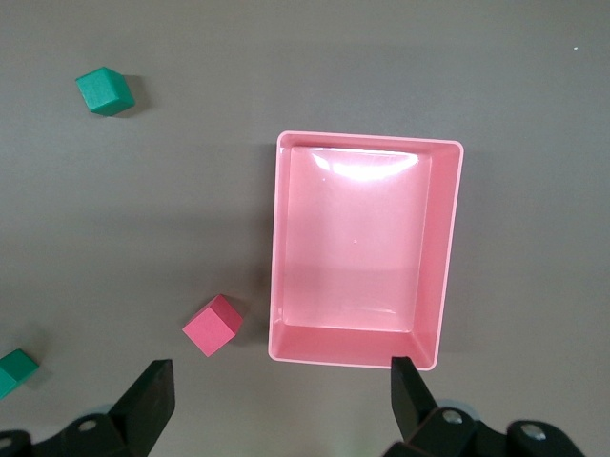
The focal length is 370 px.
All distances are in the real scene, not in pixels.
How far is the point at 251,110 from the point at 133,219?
261 mm

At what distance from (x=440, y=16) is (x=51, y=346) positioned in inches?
32.98

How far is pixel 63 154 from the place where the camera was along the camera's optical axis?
23.17 inches

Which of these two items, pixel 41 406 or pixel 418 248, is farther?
pixel 41 406

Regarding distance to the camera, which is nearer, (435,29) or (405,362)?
(405,362)

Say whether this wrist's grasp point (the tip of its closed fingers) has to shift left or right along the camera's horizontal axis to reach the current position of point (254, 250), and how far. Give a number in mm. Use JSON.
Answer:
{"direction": "left", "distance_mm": 75}

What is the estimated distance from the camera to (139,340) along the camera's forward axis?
64.0 cm

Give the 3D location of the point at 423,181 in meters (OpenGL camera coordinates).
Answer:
(0.180, 0.075, -0.571)

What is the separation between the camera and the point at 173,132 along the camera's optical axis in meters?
0.58

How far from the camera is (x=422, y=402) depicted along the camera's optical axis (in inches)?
4.52

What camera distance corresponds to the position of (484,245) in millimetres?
587

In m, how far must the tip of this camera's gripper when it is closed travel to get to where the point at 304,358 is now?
0.39

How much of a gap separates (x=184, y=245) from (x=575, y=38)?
66.9 cm

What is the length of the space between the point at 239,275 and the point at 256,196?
135 millimetres

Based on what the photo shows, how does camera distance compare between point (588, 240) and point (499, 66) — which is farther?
point (588, 240)

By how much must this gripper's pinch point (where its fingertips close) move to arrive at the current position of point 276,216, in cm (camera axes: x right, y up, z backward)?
(-3.0, 7.8, -33.7)

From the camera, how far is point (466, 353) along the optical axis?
24.41 inches

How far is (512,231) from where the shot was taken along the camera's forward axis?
582 millimetres

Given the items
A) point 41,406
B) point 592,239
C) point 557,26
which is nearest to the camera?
point 557,26

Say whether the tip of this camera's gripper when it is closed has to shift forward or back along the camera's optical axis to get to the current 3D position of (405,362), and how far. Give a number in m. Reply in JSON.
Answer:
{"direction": "back", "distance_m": 0.023}

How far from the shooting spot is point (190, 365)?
0.64m

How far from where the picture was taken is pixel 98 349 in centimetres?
64.6

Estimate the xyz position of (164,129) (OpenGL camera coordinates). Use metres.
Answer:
(-0.224, 0.159, -0.576)

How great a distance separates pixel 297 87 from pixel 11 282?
0.59 metres

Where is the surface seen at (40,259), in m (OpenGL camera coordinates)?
(-0.453, -0.050, -0.620)

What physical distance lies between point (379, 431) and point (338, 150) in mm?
496

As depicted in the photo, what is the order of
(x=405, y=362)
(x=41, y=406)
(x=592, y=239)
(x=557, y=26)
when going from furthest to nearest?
(x=41, y=406) > (x=592, y=239) > (x=557, y=26) > (x=405, y=362)
